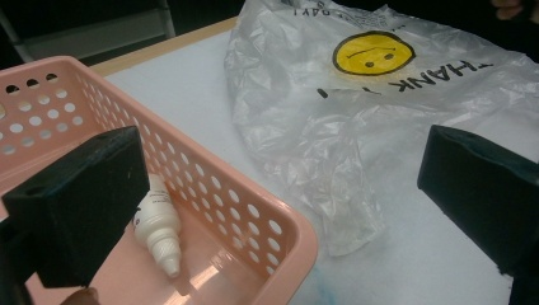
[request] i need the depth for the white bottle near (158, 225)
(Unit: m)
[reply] 0.19
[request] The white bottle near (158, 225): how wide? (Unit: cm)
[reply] 3
